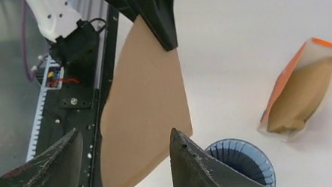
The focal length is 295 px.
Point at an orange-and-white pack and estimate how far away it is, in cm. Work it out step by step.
Pixel: (302, 90)
Edge pixels: (280, 133), (322, 39)
Span in the image = √((322 - 280)² + (133 - 39)²) = 103 px
Physical span ≈ 17.3 cm
Depth = focal length × physical span / span in the image = 295 × 17.3 / 103 = 49.5 cm
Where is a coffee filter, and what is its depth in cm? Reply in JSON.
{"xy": [144, 110], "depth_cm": 19.2}
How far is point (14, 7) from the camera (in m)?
0.770
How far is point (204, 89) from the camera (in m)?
0.599
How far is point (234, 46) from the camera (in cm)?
63.7
